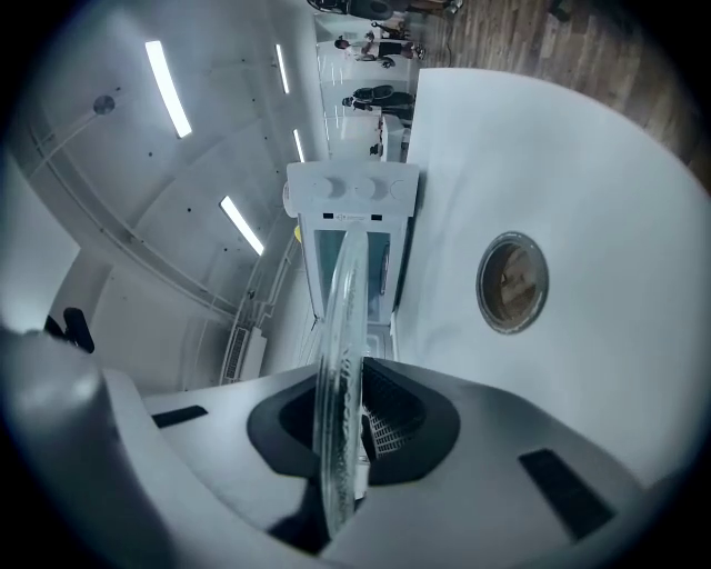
Q: need distance the point at 432,263 to the point at 443,185
1. 23 centimetres
2. 11 centimetres
3. 5 centimetres
4. 2 centimetres
A: 2
Q: need distance the point at 267,230 to the point at 274,157
1. 200 centimetres
2. 106 centimetres
A: 1
Q: need distance the point at 222,259 to the point at 206,338
1. 406 centimetres
2. 673 centimetres
3. 245 centimetres
4. 148 centimetres
A: 4
Q: The point at 443,185 vs the point at 222,259, which is nearer the lens?
1. the point at 443,185
2. the point at 222,259
A: 1
Q: distance from camera to the point at 421,263?
1. 43 centimetres
2. 28 centimetres
A: 2
